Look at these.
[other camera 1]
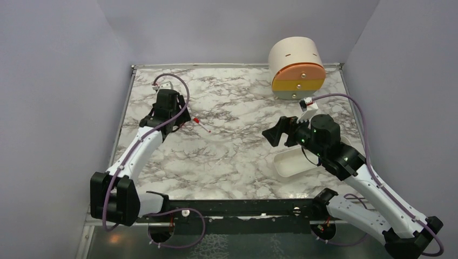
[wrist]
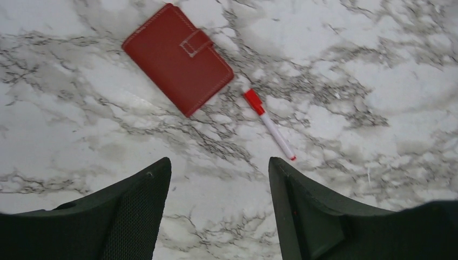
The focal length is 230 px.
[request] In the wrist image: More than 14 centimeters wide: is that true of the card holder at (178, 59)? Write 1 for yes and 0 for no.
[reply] 0
